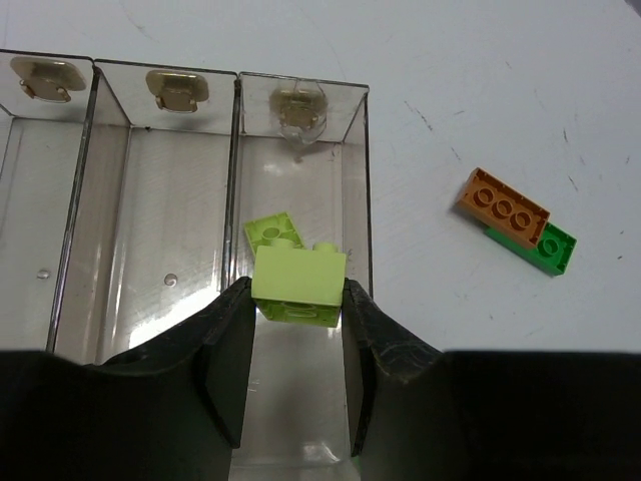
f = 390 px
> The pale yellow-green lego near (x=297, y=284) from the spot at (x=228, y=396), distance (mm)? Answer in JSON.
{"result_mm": 46}
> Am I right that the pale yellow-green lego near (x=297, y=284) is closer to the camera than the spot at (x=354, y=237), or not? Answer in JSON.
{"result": true}
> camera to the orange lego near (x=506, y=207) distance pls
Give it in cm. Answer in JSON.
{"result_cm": 29.0}
